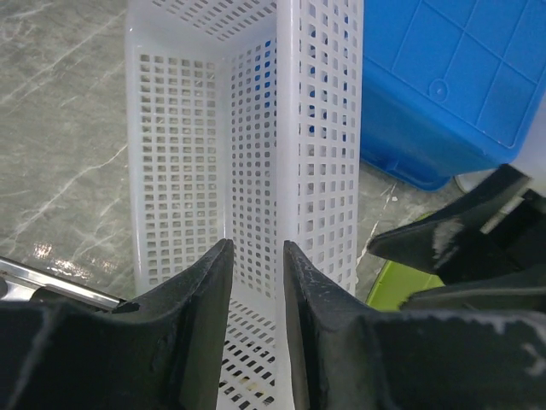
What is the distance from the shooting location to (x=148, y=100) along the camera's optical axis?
28.4 cm

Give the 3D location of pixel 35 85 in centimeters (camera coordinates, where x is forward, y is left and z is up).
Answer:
(33.1, 23.7, 12.1)

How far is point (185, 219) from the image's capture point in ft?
1.02

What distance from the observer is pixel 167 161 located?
0.29 metres

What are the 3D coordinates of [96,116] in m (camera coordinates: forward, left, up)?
(0.349, 0.185, 0.095)

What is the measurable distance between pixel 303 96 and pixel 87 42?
298mm

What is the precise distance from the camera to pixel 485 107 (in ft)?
1.08

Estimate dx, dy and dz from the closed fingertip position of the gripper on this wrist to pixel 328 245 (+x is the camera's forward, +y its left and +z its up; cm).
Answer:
(3.7, -3.0, -0.3)

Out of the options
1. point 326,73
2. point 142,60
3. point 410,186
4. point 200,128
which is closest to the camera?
point 326,73

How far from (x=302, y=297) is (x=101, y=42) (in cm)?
36.7

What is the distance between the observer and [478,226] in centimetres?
24.3

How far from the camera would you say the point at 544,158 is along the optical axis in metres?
0.39

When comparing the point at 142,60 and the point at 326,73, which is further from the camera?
the point at 142,60

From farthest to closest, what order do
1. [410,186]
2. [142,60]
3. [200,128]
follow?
[410,186] → [200,128] → [142,60]

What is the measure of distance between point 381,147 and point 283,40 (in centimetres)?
28.3

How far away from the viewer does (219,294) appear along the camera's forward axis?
8.5 centimetres

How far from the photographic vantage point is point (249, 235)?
0.991 feet

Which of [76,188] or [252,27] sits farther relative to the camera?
[76,188]

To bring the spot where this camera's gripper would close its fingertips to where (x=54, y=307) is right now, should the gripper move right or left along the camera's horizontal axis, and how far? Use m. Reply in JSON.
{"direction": "left", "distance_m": 0.023}

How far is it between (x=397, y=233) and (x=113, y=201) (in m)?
0.29

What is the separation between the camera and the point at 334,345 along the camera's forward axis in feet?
0.18

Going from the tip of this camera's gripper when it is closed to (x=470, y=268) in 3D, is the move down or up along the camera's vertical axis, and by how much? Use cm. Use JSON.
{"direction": "down", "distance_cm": 2.7}

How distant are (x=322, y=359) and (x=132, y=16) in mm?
295

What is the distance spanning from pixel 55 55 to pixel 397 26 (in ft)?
1.09

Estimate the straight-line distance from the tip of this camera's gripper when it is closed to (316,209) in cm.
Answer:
3.7

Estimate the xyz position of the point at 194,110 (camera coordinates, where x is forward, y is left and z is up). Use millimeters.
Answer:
(306, 72, 89)

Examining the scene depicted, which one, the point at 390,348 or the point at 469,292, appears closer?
the point at 390,348
